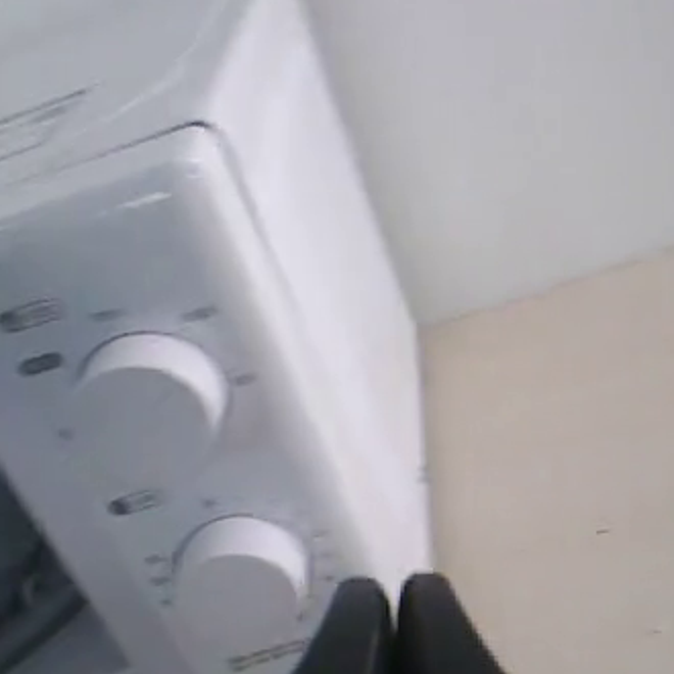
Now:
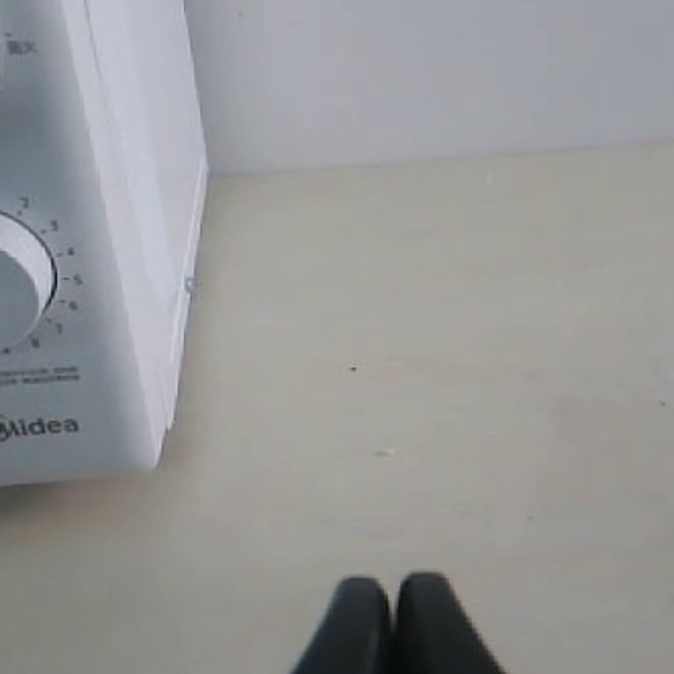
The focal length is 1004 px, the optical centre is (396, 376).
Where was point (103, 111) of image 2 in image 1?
[322, 400]
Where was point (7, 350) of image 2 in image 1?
[277, 633]
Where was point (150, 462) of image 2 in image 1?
out of view
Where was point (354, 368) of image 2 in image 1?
[598, 533]
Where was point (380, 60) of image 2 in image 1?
[549, 188]
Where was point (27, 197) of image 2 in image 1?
[272, 497]
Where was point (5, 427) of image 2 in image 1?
out of view
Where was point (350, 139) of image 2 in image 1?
[534, 268]
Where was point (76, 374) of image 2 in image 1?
hidden
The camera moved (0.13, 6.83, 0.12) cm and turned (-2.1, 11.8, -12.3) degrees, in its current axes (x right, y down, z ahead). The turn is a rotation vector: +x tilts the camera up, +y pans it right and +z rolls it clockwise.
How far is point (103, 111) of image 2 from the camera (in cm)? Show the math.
In image 1: (322, 400)
Lens distortion: small
Corrected for the turn = (322, 400) rotated by (2.1, -11.8, 12.3) degrees = (110, 324)
Disparity in y = 324 - 111 = 213 px
Pixels from centre = 324 - 376 = -52 px
Depth = (focal length × move down - pixels from centre × move ahead) / disparity = (1004 × 6.83 - (-52) × 0.12) / 213 = (6857.32 - (-6.24)) / 213 = 6863.56 / 213 = 32.2 cm
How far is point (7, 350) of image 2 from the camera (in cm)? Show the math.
In image 1: (277, 633)
Lens distortion: small
Corrected for the turn = (277, 633) rotated by (2.1, -11.8, 12.3) degrees = (11, 551)
Disparity in y = 551 - 350 = 201 px
Pixels from centre = 551 - 376 = 175 px
Depth = (focal length × move down - pixels from centre × move ahead) / disparity = (1004 × 6.83 - 175 × 0.12) / 201 = (6857.32 - 21) / 201 = 6836.32 / 201 = 34.0 cm
